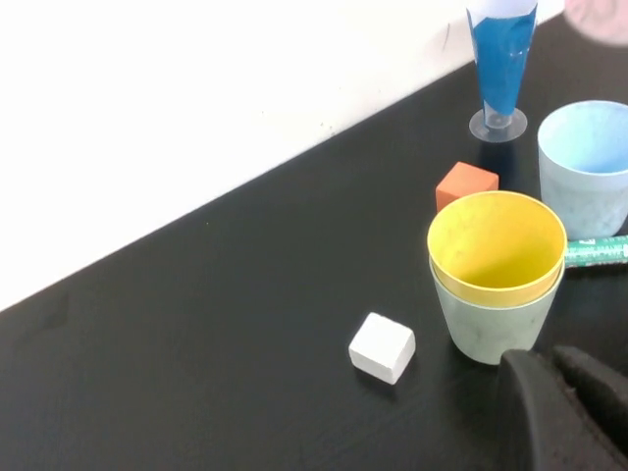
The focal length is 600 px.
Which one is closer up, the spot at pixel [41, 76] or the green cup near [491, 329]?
I'd say the green cup near [491, 329].
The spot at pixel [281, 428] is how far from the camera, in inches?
Somewhere near 16.8 in.
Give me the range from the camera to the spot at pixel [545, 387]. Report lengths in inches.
3.8 in, roughly.
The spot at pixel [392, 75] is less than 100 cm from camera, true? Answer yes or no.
yes
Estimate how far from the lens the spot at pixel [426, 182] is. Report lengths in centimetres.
57.3 cm, roughly.
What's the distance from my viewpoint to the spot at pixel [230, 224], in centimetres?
The spot at pixel [230, 224] sits about 59.0 cm away.
